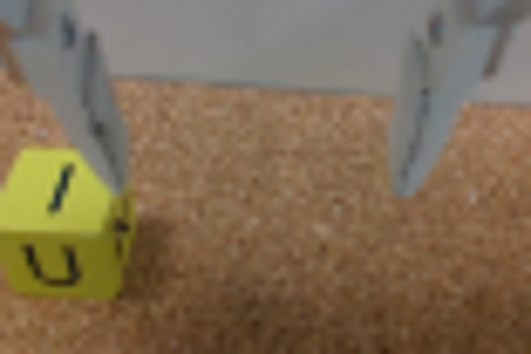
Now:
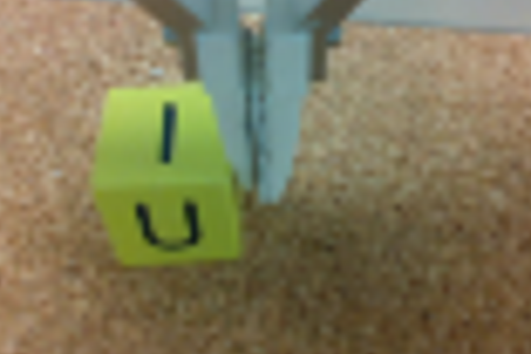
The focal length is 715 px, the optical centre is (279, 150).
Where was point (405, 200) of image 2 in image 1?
[246, 236]
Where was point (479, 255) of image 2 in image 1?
[302, 278]
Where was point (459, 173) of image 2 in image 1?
[292, 213]
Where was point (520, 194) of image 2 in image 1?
[339, 228]
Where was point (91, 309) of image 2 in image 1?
out of view
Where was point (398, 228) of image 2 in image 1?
[238, 258]
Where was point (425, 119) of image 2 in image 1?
[269, 168]
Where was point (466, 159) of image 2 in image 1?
[299, 201]
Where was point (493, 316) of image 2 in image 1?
[307, 326]
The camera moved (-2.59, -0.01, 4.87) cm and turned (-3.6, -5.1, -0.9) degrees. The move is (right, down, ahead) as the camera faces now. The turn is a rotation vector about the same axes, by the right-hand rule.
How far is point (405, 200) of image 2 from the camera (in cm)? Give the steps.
Match in image 1: (246, 236)
Lens distortion: small
With the camera's turn undone = (246, 236) rotated by (3.6, 5.1, 0.9) degrees = (309, 191)
Shift in x = 309 - 405 = -96 px
Pixels from centre = 309 - 279 = 30 px
Depth = (focal length · move right - pixels from centre · move ahead) / shift = (715 · (-2.59) - 30 · 4.87) / (-96) = (-1851.85 - 146.1) / (-96) = -1997.95 / (-96) = 20.8 cm
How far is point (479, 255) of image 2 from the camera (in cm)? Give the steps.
Match in image 1: (302, 278)
Lens distortion: small
With the camera's turn undone = (302, 278) rotated by (3.6, 5.1, 0.9) degrees = (364, 234)
Shift in x = 364 - 479 = -115 px
Pixels from centre = 364 - 279 = 85 px
Depth = (focal length · move right - pixels from centre · move ahead) / shift = (715 · (-2.59) - 85 · 4.87) / (-115) = (-1851.85 - 413.95) / (-115) = -2265.8 / (-115) = 19.7 cm
